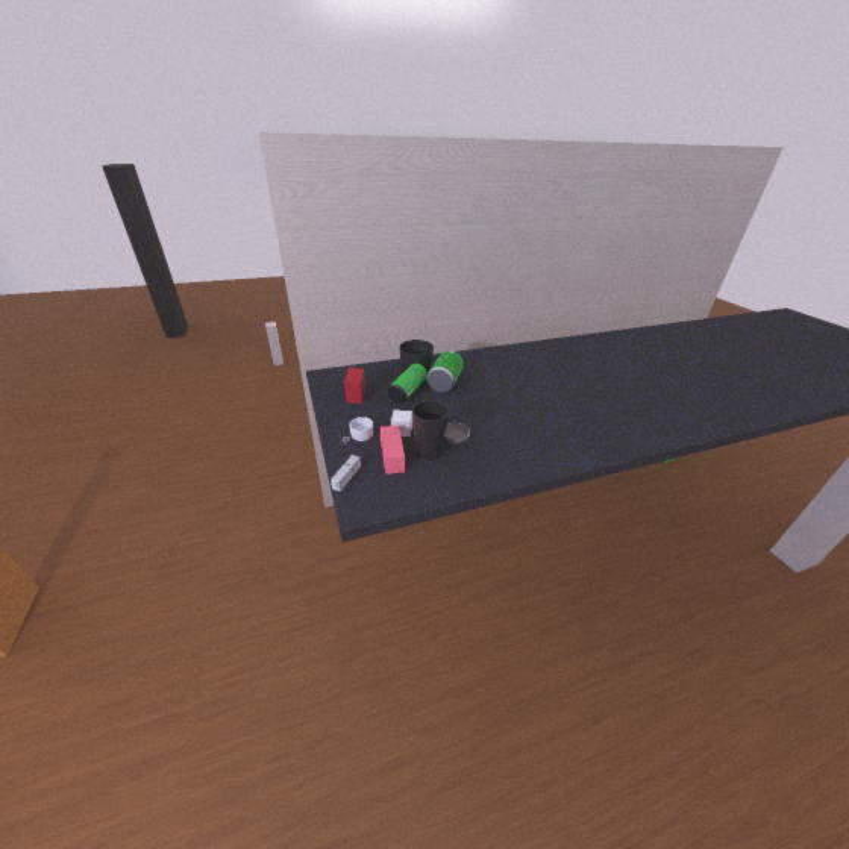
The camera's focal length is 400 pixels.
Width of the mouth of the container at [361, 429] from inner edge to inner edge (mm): 48
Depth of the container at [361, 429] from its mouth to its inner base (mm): 22
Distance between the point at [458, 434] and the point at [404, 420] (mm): 129
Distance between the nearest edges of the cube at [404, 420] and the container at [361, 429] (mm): 41
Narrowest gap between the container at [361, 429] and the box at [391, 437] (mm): 27
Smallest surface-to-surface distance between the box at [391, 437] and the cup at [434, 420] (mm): 28
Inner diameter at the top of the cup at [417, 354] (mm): 94
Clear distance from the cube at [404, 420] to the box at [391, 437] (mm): 16
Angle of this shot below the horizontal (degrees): 36
